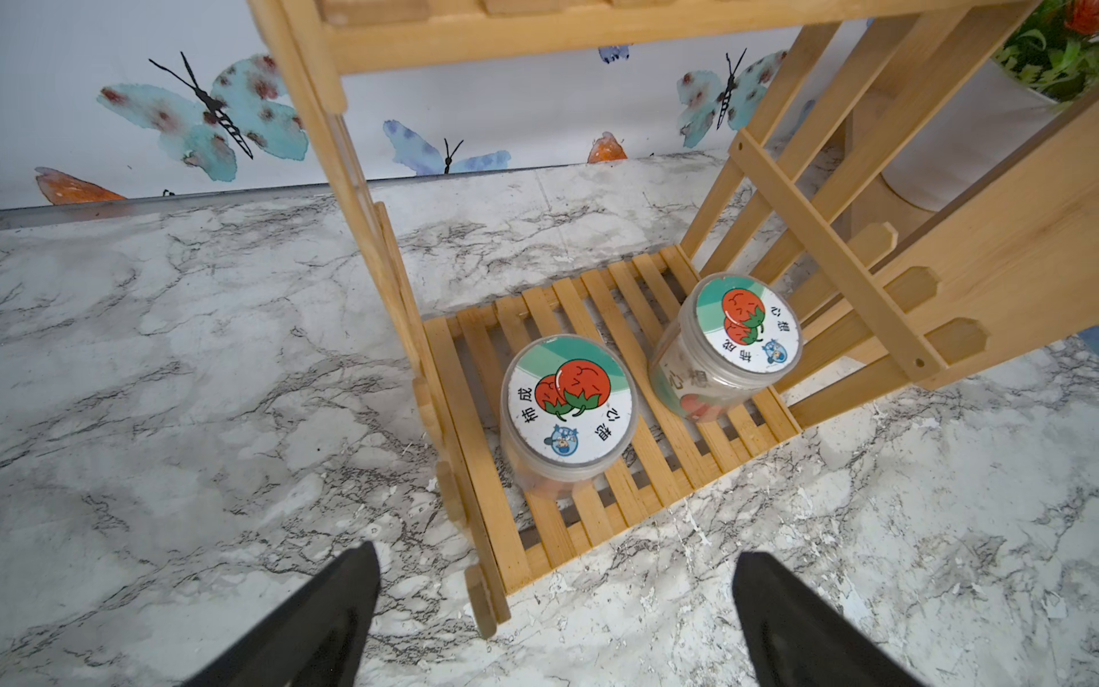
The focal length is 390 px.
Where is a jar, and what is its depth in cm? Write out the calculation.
Pixel: (570, 409)
Edge pixels: (523, 348), (601, 472)
Apparent span = sqrt((601 - 523)^2 + (472 - 348)^2) = 146 px
True span ≈ 8.2 cm
Depth = focal length * true span / apparent span = 390 * 8.2 / 146 = 21.9 cm
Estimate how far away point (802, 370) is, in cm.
32.0
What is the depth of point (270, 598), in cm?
25.3
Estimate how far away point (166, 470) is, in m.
0.276
